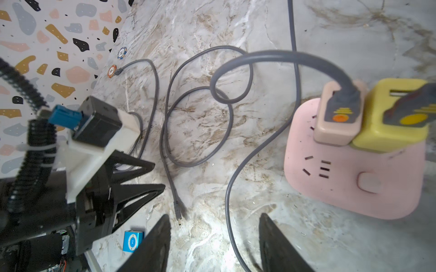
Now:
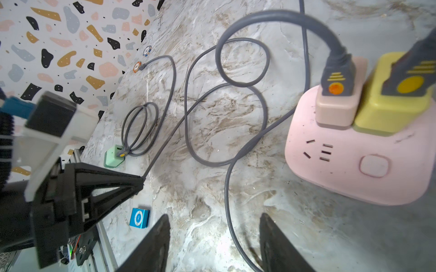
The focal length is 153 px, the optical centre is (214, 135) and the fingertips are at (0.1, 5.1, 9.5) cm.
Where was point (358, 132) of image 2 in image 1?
[354, 149]
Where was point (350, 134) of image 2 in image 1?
[346, 150]
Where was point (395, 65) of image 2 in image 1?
[401, 101]
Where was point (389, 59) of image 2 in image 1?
[387, 85]
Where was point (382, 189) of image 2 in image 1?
[378, 204]
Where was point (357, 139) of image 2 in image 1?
[353, 156]
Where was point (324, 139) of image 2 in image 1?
[322, 155]
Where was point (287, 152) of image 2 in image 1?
[287, 169]
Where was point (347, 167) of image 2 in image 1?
[345, 183]
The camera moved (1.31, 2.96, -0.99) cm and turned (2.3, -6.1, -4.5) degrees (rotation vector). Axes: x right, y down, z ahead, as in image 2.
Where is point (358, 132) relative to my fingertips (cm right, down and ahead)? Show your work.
In image 1: (354, 149)
Lens distortion: small
With the camera's turn undone = (354, 149) rotated by (-2.3, 6.1, 4.5) degrees = (386, 170)
Parallax in y = 170 - 132 = 38 px
Pixels from centre = 170 - 135 = 35 px
Depth = (focal length * move down - pixels from centre * move ahead) / parallax = (153 * 2.96 - 35 * (-0.99)) / 38 = (452.88 - (-34.65)) / 38 = 487.53 / 38 = 12.8 cm
Right of the camera = (x - centre x) * depth / focal length = (358 - 214) * 12.8 / 153 = 12.0 cm
Down from the camera = (y - centre y) * depth / focal length = (132 - 135) * 12.8 / 153 = -0.3 cm
Offset = (right, down, depth) - fingertips = (12.0, -0.3, 12.8) - (0.1, 5.1, 9.5) = (11.9, -5.4, 3.3) cm
Is that point where the fingertips would close? no
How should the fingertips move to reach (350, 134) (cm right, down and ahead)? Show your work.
In image 1: (346, 150)
Lens distortion: small
With the camera's turn undone = (346, 150) rotated by (-2.3, 6.1, 4.5) degrees = (376, 170)
Parallax in y = 170 - 134 = 36 px
Pixels from centre = 170 - 135 = 35 px
Depth = (focal length * move down - pixels from centre * move ahead) / parallax = (153 * 2.96 - 35 * (-0.99)) / 36 = (452.88 - (-34.65)) / 36 = 487.53 / 36 = 13.5 cm
Right of the camera = (x - centre x) * depth / focal length = (350 - 214) * 13.5 / 153 = 12.0 cm
Down from the camera = (y - centre y) * depth / focal length = (134 - 135) * 13.5 / 153 = -0.1 cm
Offset = (right, down, depth) - fingertips = (12.0, -0.1, 13.5) - (0.1, 5.1, 9.5) = (11.9, -5.2, 4.0) cm
Is that point where the fingertips would close? no
